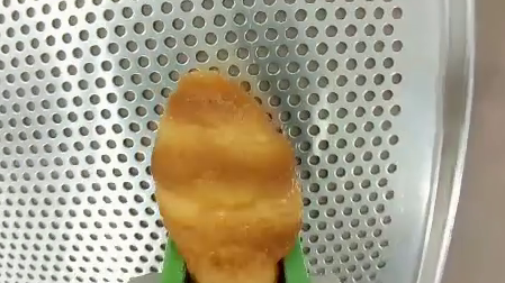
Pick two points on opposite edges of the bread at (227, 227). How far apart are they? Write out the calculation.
Physical size ≈ 4.0 cm
Endpoints: (172, 237), (300, 214)
Size in pixels = sqrt((300 - 172)^2 + (237 - 214)^2) = 130 px
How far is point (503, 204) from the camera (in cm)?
18.3
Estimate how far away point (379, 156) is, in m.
0.175
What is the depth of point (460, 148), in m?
0.164
